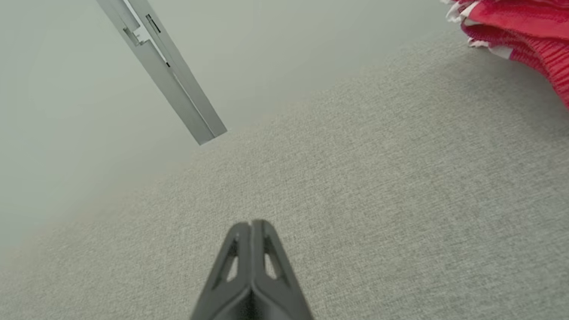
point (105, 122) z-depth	76 centimeters
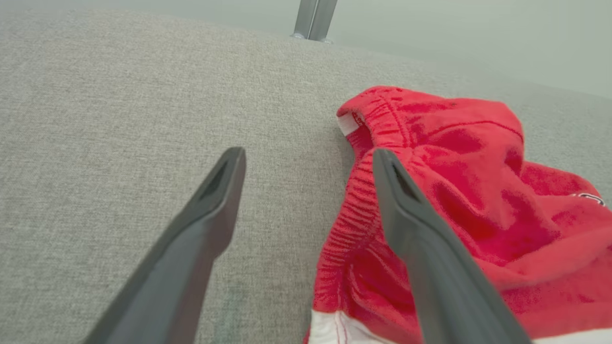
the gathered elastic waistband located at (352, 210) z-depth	12 centimeters
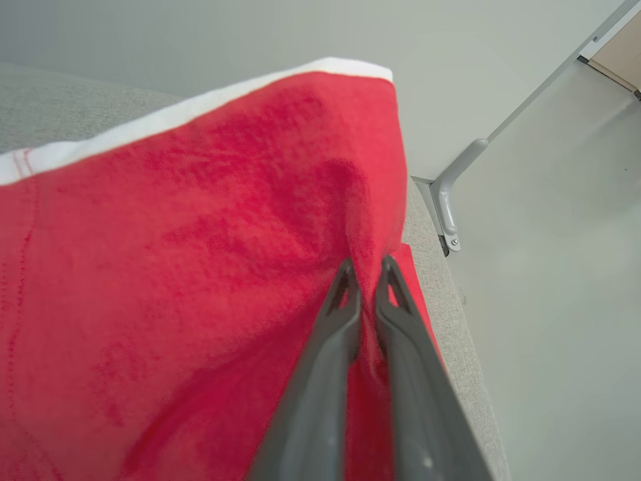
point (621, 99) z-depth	242 centimeters
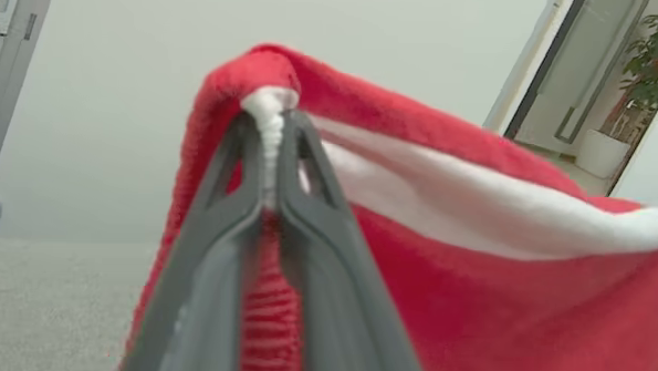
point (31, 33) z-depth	61 centimeters
